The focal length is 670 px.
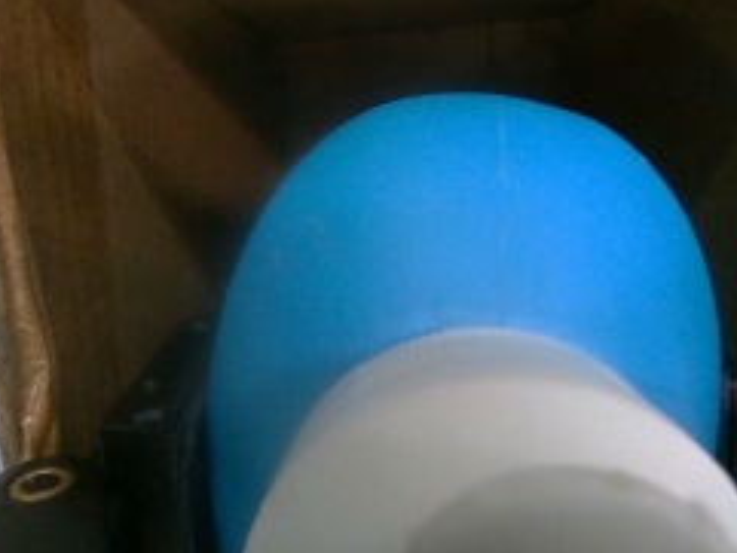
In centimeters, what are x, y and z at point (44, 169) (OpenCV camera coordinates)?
(-3.8, -1.3, 7.8)

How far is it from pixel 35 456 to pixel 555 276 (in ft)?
0.194

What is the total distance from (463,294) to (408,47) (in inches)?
6.67

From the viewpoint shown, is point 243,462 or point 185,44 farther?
point 185,44

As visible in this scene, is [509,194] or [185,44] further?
[185,44]

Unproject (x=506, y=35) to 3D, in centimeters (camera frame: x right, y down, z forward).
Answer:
(4.4, -7.7, 21.8)

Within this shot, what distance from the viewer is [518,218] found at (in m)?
0.074

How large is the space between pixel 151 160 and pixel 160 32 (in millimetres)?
25

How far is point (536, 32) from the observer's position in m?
0.216

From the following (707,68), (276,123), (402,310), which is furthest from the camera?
(276,123)

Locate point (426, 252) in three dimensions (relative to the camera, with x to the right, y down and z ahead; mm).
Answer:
(6, -3, 73)

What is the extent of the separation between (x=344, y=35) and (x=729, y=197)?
0.481 feet

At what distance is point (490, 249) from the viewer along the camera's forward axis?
7.3 cm

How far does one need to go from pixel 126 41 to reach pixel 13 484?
0.069 meters

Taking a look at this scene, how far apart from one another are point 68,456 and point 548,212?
5.9 cm

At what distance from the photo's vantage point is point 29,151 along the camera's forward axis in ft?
0.246

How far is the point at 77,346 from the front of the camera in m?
0.077

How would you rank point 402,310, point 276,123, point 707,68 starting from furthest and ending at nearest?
1. point 276,123
2. point 707,68
3. point 402,310

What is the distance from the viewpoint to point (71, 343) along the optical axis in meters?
0.082

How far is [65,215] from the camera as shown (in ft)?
0.271

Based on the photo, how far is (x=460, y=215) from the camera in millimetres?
74

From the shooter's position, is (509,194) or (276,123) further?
(276,123)

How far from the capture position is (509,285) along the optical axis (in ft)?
0.238
